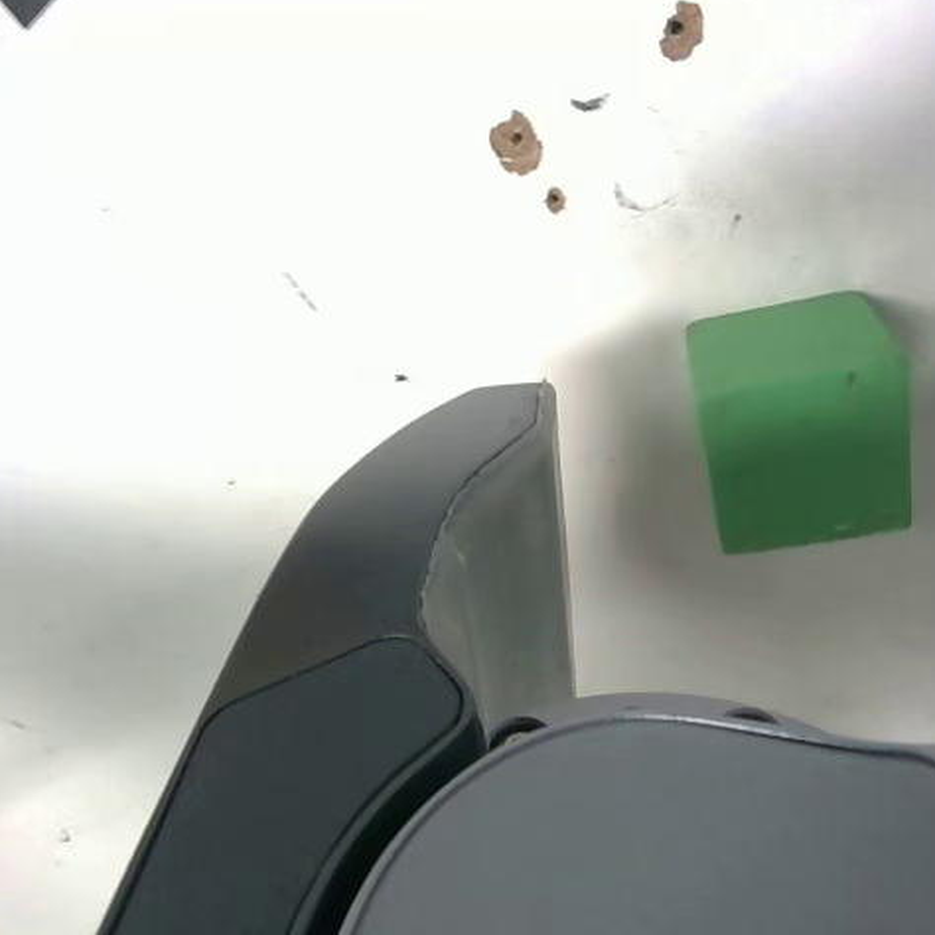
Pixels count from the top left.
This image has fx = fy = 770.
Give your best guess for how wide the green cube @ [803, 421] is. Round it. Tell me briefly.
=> About 4 cm.
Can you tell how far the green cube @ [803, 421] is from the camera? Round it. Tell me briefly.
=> I'd estimate 15 cm.
